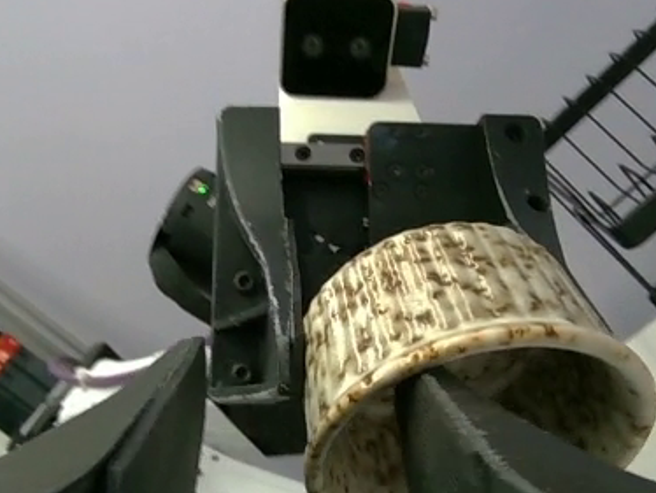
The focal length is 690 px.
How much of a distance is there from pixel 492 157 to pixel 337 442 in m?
0.12

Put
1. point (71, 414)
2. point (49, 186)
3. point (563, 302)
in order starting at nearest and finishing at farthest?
point (563, 302), point (71, 414), point (49, 186)

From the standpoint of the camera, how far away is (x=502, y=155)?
237 millimetres

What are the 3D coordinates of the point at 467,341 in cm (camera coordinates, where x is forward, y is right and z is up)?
(12.5, 2.5, -1.7)

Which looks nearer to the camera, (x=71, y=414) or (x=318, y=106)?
(x=318, y=106)

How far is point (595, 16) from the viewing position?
2.027ft

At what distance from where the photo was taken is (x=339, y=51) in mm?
262

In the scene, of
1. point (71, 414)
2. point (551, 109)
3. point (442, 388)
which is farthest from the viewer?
point (551, 109)

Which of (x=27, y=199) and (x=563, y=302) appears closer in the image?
(x=563, y=302)

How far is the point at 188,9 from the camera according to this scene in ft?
2.10

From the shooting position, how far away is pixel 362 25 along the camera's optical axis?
0.26m

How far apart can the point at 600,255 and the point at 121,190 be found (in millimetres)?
494

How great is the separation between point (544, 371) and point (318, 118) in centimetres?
13.7

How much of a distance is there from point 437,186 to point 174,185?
1.656ft

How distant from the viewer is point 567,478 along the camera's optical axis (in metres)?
0.08

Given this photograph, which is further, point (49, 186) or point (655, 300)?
point (49, 186)

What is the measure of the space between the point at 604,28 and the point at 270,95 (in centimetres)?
30.7

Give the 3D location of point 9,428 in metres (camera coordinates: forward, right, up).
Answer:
(3.077, -1.458, -0.835)

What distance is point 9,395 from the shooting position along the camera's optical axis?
3046mm

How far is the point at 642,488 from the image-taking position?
7.4 cm

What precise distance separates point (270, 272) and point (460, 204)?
0.09m

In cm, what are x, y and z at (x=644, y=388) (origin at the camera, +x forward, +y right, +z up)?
(13.5, 6.2, -2.8)

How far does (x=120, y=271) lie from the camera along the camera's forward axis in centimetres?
75.1
